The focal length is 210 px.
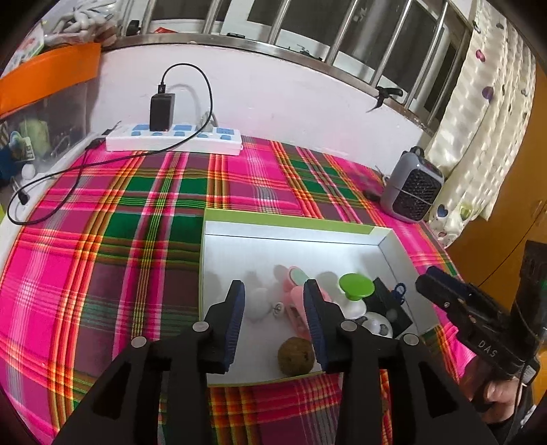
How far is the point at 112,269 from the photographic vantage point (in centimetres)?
14.8

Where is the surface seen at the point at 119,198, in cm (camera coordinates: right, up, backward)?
(-19.0, 4.2, -20.6)

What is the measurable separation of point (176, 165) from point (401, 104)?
62.0 cm

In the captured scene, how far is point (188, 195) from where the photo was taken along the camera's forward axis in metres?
0.244

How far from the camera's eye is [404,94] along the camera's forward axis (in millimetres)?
445

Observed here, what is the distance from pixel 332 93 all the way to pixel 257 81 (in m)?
0.178

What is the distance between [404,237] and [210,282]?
1.116ft

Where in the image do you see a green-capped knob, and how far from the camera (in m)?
(355, 286), 0.173 m

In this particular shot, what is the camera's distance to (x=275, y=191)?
0.994 feet

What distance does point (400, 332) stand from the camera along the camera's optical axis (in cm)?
16.5

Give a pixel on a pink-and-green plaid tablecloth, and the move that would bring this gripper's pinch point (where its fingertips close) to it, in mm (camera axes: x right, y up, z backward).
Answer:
(103,239), offset (-173, 28, -32)

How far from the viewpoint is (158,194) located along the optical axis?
0.756 feet

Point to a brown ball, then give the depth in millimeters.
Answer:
(295, 355), 127 millimeters

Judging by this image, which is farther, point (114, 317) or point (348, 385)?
point (114, 317)

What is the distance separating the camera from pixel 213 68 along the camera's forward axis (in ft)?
1.043

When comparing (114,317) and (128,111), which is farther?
(128,111)

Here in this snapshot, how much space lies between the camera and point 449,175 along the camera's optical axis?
52.0 cm

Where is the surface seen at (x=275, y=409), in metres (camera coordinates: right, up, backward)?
(0.001, -0.127, -0.112)

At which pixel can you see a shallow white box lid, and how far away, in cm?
(294, 236), 23.1 cm

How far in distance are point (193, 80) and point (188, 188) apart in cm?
27.0
